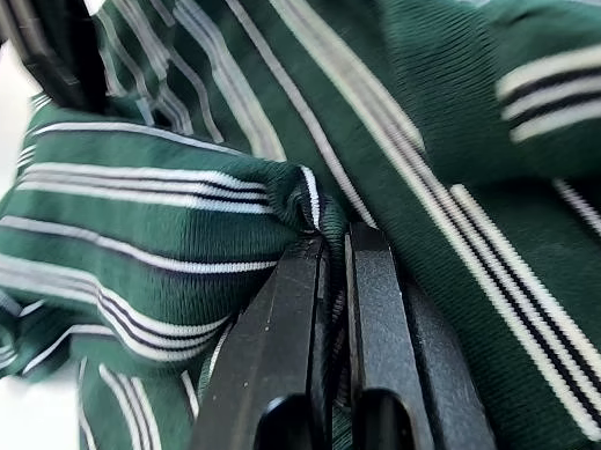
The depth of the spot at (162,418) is 11.4 cm.
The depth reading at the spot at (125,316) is 8.9 cm.
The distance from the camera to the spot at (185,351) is 8.7 cm.
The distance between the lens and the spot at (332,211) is 9.0 cm.
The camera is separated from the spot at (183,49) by 18.3 cm.
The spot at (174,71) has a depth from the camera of 18.6 cm.
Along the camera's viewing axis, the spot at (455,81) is 7.8 cm out.
